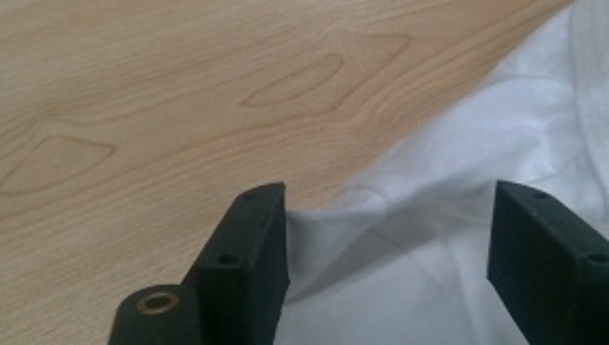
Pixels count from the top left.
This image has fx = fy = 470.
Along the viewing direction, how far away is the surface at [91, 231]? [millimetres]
About 123 mm

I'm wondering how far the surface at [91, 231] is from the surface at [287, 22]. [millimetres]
About 89 mm

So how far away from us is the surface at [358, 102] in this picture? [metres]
About 0.144 m

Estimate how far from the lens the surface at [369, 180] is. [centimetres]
About 11.7 cm

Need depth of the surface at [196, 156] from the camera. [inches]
About 5.3 in

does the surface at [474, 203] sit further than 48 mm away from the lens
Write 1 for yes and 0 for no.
1

